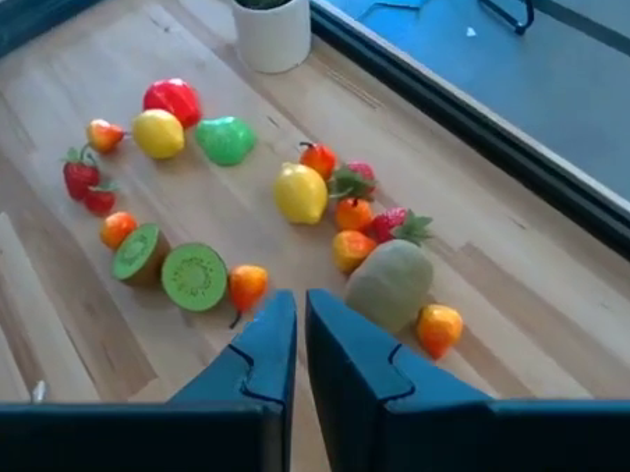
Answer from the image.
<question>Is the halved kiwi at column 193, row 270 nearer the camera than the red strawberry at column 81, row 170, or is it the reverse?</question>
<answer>The halved kiwi.</answer>
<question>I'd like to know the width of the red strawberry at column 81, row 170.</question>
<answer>3.1 cm.</answer>
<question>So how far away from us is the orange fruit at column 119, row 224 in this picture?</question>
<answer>37.3 cm.</answer>
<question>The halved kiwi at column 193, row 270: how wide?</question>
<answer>4.7 cm.</answer>
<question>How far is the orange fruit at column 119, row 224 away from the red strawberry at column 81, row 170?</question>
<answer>7.3 cm.</answer>
